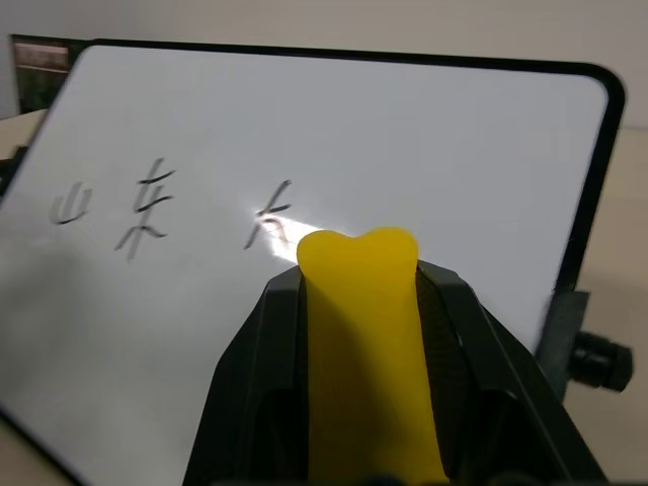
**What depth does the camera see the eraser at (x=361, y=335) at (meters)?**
0.088 meters

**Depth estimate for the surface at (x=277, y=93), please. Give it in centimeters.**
16.7 centimeters

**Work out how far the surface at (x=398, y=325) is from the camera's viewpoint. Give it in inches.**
3.5 inches

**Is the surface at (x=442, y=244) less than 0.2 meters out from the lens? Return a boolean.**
true

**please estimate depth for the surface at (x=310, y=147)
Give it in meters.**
0.153 meters

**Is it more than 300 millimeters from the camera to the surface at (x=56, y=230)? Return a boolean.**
false

